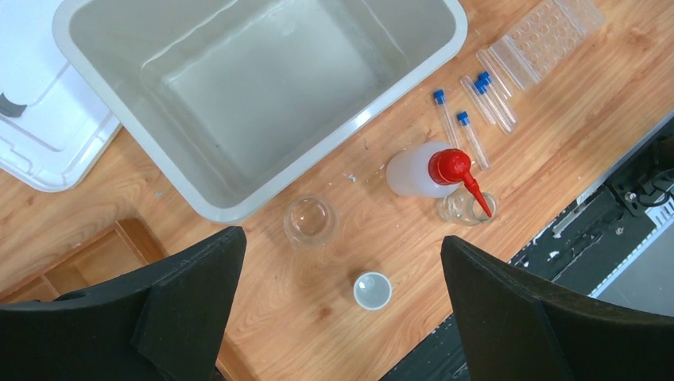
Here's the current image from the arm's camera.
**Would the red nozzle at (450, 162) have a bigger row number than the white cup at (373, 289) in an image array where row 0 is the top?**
no

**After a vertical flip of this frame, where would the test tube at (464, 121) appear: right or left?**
right

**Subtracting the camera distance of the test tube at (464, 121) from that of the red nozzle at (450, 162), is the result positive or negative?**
negative

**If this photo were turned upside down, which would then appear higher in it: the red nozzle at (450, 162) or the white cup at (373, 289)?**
the white cup

